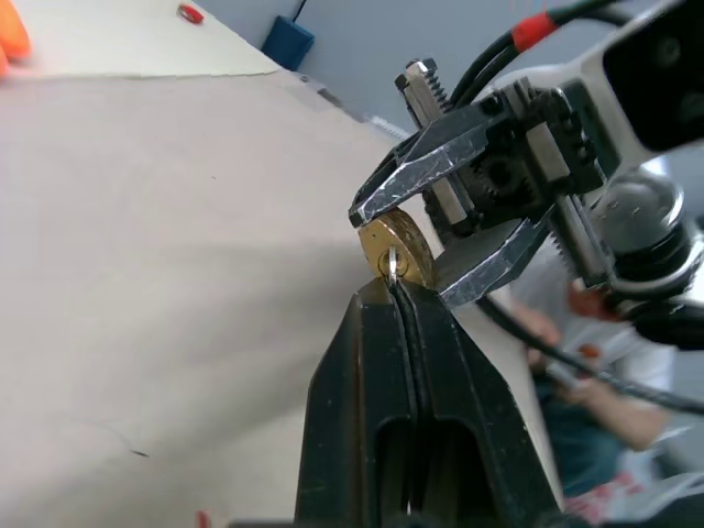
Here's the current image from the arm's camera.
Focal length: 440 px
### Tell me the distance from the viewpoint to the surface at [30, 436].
The depth is 11.5 centimeters.

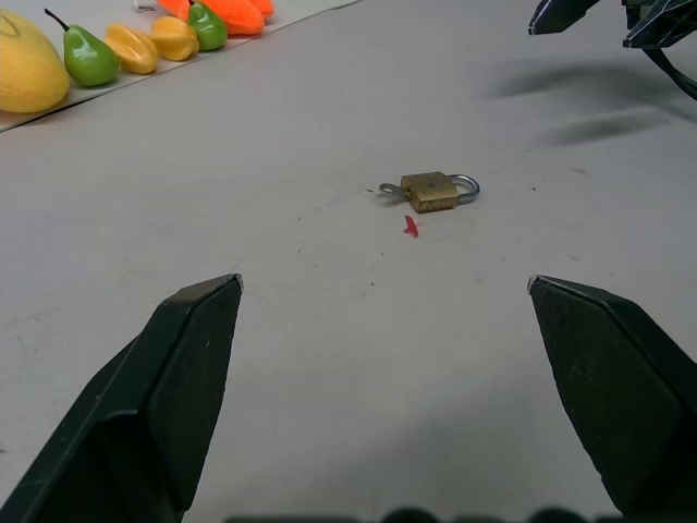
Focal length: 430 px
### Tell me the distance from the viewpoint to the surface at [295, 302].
The depth is 16.7 centimeters.

